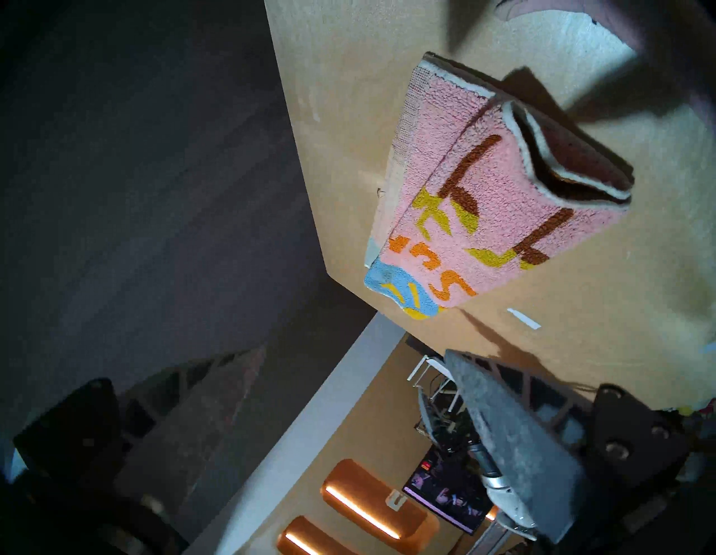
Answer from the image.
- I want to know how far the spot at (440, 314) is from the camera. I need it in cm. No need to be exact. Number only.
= 47
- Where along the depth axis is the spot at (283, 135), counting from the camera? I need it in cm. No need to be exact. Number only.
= 100
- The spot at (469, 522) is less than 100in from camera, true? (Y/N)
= Y
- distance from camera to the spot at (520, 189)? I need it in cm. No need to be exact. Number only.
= 18
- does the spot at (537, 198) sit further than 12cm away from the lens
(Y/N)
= Y
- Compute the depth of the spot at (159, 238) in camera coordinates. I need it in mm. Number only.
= 821
